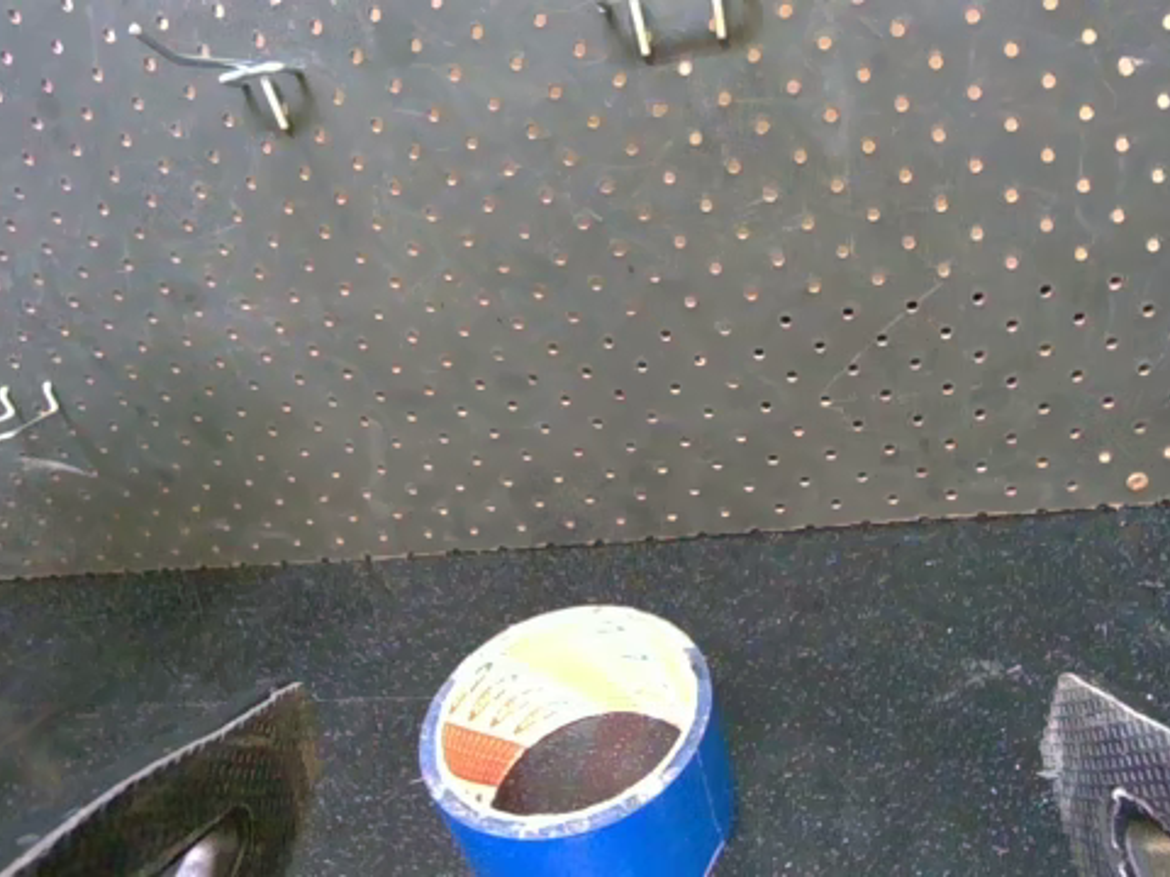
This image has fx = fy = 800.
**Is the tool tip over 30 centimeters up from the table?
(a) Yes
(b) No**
(b)

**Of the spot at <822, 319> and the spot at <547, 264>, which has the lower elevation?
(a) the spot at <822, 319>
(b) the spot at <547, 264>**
(a)

